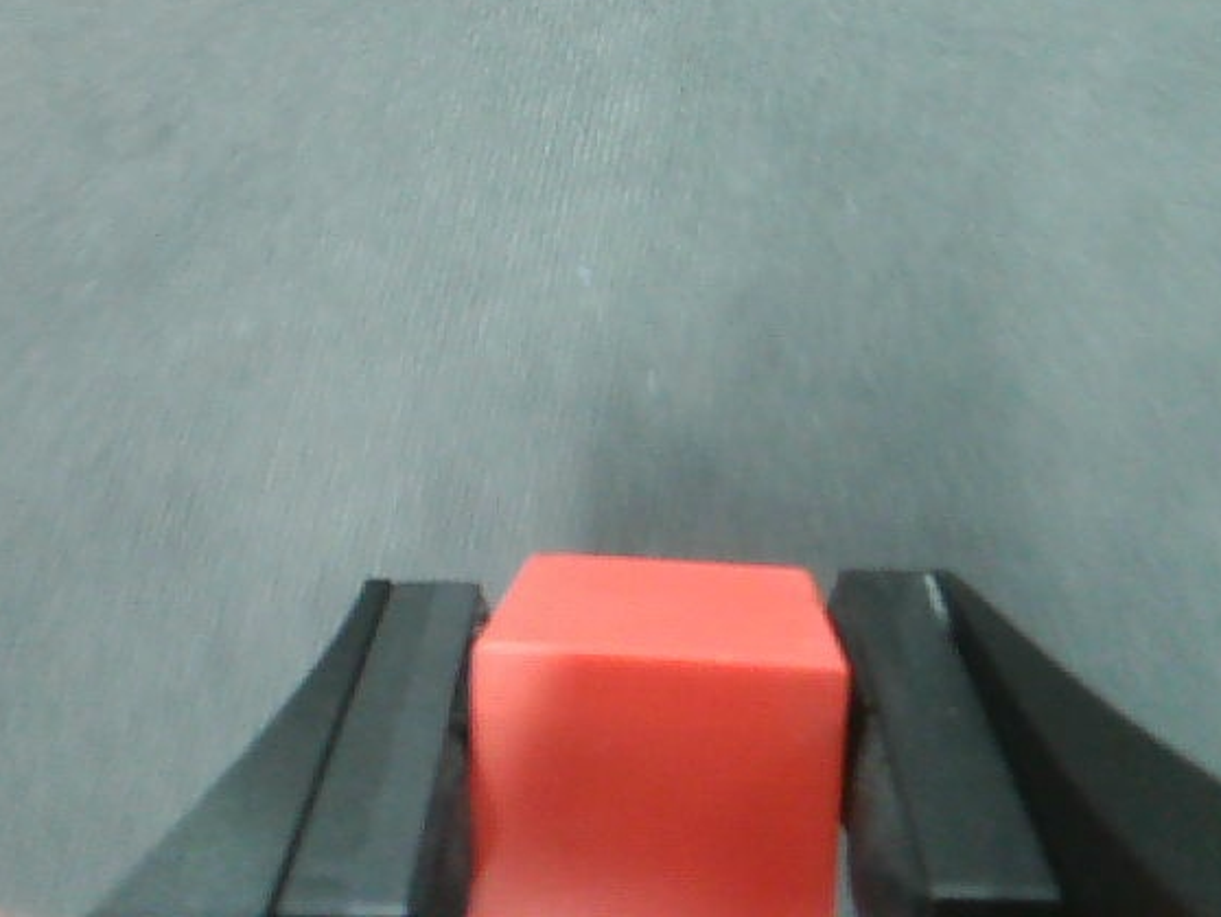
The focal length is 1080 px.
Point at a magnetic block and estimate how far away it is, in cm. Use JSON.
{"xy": [657, 699], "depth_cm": 9.8}
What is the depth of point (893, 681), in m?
0.094
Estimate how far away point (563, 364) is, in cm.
26.1
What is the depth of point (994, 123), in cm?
28.1
